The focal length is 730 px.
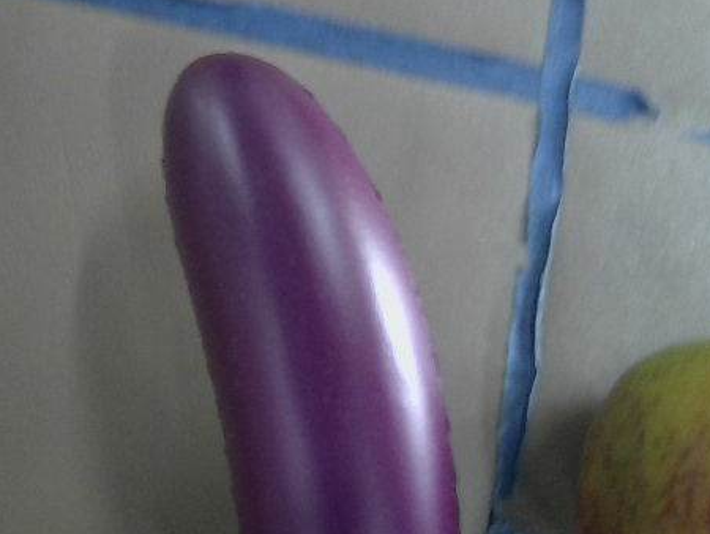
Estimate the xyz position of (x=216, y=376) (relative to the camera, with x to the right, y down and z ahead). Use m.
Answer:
(-0.024, 0.019, 0.123)

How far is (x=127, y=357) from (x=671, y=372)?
0.120 m

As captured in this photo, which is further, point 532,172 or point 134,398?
point 532,172

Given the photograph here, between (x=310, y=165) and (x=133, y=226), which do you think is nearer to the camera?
(x=310, y=165)

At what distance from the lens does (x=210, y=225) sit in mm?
122

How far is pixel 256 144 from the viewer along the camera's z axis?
0.403 ft

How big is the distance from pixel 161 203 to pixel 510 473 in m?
0.110

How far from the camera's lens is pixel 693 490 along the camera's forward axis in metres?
0.141

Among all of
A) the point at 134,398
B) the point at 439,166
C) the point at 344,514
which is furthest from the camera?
the point at 439,166

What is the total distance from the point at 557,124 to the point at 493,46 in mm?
26

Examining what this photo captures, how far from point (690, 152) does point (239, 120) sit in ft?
0.450

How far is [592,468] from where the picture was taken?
0.166 meters

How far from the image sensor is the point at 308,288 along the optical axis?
11.5 centimetres

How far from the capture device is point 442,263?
0.618ft

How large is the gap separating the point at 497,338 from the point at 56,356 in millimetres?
108

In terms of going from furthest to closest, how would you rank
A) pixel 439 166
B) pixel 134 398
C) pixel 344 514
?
1. pixel 439 166
2. pixel 134 398
3. pixel 344 514

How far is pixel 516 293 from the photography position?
19.2 centimetres

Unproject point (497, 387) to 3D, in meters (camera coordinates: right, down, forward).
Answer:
(0.036, 0.031, 0.188)

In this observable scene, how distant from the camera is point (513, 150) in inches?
7.70

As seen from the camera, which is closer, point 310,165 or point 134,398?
point 310,165

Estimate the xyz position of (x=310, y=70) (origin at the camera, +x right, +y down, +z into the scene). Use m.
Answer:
(-0.011, -0.049, 0.185)

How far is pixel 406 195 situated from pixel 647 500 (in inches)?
3.47

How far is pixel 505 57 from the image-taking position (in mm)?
197
